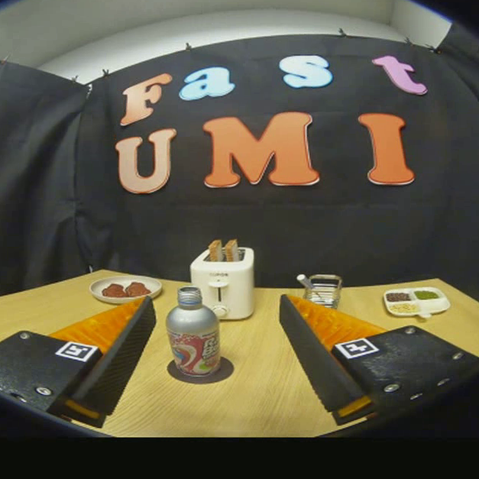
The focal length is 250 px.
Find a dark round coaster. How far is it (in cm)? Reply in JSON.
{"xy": [221, 374], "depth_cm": 30.5}
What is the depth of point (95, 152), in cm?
101.4
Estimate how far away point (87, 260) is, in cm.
102.3
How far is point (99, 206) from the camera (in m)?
1.002
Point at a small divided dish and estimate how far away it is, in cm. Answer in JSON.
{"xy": [411, 302], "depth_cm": 41.1}
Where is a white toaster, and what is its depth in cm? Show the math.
Pixel: (221, 277)
Endpoints: (192, 283), (254, 283)
Size in the image = 254 - 192 = 62 px
Actual size: about 12.2 cm
Depth = focal length * actual size / size in the image = 250 * 12.2 / 62 = 49.2 cm
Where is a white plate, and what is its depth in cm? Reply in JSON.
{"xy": [98, 285], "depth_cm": 69.2}
